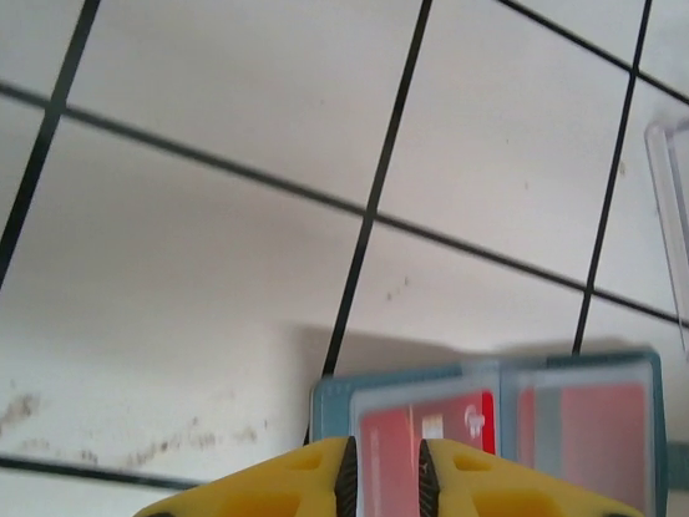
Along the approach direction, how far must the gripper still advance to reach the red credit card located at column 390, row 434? Looks like 50 millimeters.
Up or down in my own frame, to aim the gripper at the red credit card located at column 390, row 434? Move the gripper down.
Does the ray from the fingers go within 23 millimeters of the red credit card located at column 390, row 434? No.
